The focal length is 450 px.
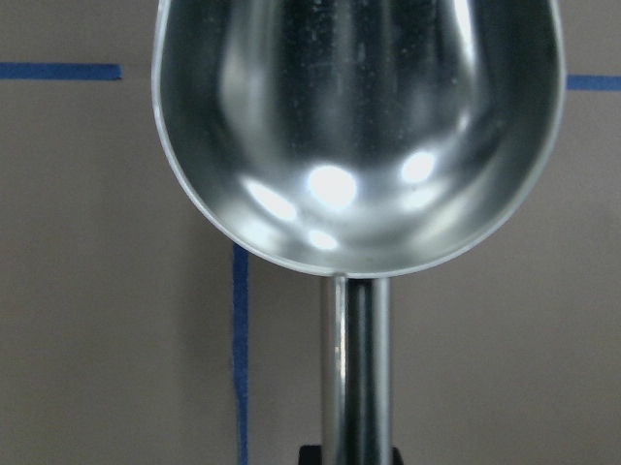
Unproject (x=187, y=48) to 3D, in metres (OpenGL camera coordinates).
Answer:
(-0.033, 0.049, -0.119)

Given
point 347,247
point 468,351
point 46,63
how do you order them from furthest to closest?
point 468,351 > point 46,63 > point 347,247

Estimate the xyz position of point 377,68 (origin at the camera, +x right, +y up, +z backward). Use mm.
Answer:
(19, 48, -131)

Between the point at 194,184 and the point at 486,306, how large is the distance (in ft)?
0.805

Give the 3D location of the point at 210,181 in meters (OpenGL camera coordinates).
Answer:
(-0.026, 0.013, -0.116)

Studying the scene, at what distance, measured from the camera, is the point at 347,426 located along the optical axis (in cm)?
10.2

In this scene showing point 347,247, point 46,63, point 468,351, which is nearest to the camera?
point 347,247

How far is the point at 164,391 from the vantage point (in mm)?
280

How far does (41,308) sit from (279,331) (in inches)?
5.72

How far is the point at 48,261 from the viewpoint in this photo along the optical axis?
271 mm

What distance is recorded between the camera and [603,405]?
0.311 m

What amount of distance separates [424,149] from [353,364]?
0.205 feet

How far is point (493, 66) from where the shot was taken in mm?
124

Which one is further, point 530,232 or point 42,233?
point 530,232

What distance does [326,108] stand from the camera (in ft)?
0.426

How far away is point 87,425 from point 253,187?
23.7 cm

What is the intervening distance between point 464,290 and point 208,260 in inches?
6.61

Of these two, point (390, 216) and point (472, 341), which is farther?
point (472, 341)

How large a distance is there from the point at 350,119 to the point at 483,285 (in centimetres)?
20.9

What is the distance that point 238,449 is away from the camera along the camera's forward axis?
0.937ft

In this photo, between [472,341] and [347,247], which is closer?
[347,247]

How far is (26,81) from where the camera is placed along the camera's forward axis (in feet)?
0.871

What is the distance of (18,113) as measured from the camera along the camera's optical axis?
0.872 ft
